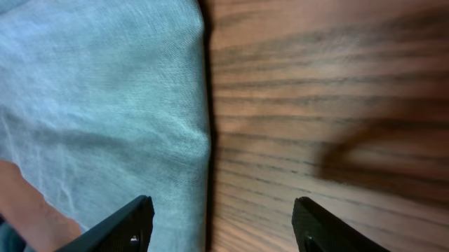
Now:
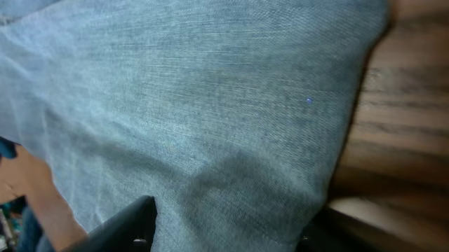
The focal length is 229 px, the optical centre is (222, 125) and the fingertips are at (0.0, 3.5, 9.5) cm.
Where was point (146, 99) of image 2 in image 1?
[87, 90]
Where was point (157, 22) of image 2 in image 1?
[83, 30]
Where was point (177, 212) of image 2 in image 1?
[123, 168]
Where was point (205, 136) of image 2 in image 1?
[131, 110]
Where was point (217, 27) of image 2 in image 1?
[122, 31]
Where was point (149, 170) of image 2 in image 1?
[100, 145]
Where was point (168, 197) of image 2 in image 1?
[115, 160]
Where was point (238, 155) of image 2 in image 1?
[152, 119]
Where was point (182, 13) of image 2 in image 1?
[99, 22]
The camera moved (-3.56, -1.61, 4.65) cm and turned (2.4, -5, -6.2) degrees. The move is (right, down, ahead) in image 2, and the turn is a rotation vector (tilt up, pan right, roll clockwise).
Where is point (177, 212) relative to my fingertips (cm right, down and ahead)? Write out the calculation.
In image 1: (123, 168)
Lens distortion: small
Corrected for the turn = (123, 168) rotated by (-2.4, 5, 6.2) degrees = (141, 167)
Disparity in y = 167 - 212 = -45 px
Pixels from centre = 167 - 125 = 42 px
Depth = (focal length × move down - pixels from centre × move ahead) / disparity = (229 × (-1.61) - 42 × 4.65) / (-45) = (-368.69 - 195.3) / (-45) = -563.99 / (-45) = 12.5 cm
Right of the camera = (x - centre x) × depth / focal length = (177 - 222) × 12.5 / 229 = -2.5 cm
Down from the camera = (y - centre y) × depth / focal length = (212 - 125) × 12.5 / 229 = 4.7 cm
From the fingertips = (right, down, depth) - fingertips = (-2.5, 4.7, 12.5) - (0.0, 3.5, 9.5) = (-2.5, 1.2, 3.0) cm
Would closing now pinch that exact spot? no
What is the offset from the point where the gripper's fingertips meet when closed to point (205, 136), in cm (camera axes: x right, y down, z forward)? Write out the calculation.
In image 1: (131, 110)
Lens distortion: small
Corrected for the turn = (131, 110) rotated by (-2.4, 5, 6.2) degrees = (155, 112)
Disparity in x = 155 - 205 = -50 px
Pixels from centre = 155 - 222 = -67 px
Depth = (focal length × move right - pixels from centre × move ahead) / disparity = (229 × (-3.56) - (-67) × 4.65) / (-50) = (-815.24 - (-311.55)) / (-50) = -503.69 / (-50) = 10.1 cm
Right of the camera = (x - centre x) × depth / focal length = (205 - 222) × 10.1 / 229 = -0.7 cm
Down from the camera = (y - centre y) × depth / focal length = (136 - 125) × 10.1 / 229 = 0.5 cm
From the fingertips = (right, down, depth) - fingertips = (-0.7, 0.5, 10.1) - (0.0, 3.5, 9.5) = (-0.7, -3.0, 0.6) cm
Would closing now pinch that exact spot? no
